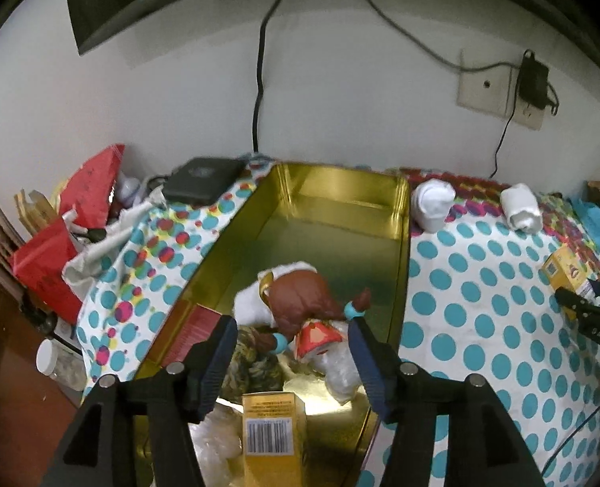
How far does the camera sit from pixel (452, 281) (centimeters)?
20.5 centimeters
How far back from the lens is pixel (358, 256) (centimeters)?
23.6 centimeters
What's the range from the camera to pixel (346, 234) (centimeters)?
25.6 centimeters
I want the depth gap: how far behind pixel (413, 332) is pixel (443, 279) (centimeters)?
2.9 centimeters
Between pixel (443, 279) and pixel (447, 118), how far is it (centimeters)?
23.3 centimeters
